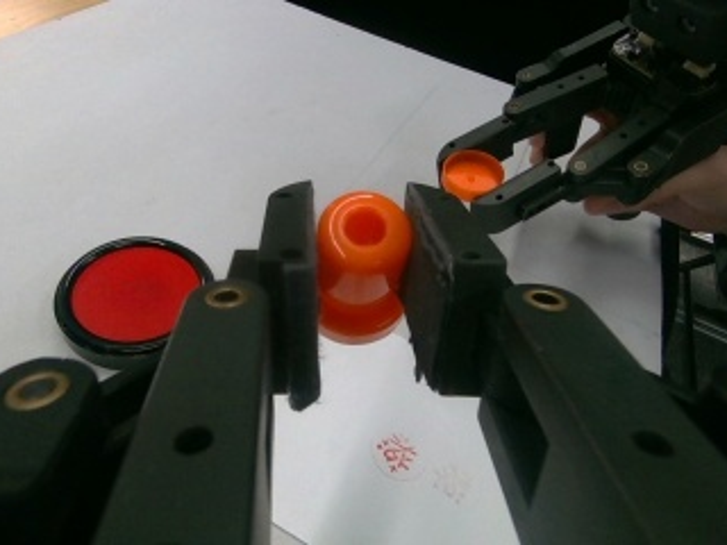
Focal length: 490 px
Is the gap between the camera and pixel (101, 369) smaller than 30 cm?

Yes

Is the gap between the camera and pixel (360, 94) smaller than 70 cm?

Yes

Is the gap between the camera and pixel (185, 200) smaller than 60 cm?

Yes

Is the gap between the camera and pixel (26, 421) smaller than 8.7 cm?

Yes

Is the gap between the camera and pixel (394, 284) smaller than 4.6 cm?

No

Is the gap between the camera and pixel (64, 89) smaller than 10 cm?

No

